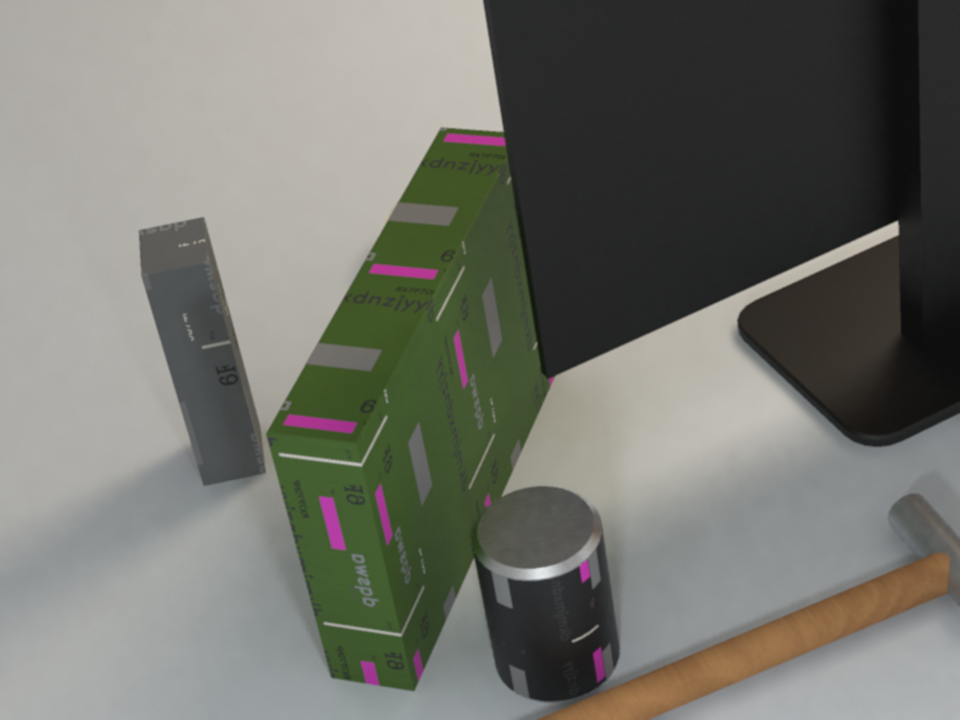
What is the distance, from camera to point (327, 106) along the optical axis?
1.816 metres

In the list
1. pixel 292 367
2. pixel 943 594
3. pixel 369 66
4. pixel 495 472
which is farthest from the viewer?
pixel 369 66

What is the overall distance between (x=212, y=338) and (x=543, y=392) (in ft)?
0.760

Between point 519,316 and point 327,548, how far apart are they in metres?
0.247

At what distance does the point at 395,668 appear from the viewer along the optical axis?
130.8 cm

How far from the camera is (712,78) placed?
1293mm

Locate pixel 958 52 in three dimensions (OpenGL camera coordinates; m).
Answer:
(0.286, 0.184, -1.338)

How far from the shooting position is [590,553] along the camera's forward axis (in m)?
1.235

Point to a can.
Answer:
[546, 593]

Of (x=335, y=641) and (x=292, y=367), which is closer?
(x=335, y=641)

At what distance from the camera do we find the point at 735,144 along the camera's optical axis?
4.359 ft

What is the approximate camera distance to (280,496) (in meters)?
1.464

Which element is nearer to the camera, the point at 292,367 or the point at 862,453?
the point at 862,453

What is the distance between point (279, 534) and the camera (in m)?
1.436

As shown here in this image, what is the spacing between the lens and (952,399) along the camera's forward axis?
1.432 meters

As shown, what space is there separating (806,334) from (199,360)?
406 mm

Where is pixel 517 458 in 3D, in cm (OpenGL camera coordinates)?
(2.4, -6.4, -145.7)

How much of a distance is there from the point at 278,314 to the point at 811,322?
384 mm
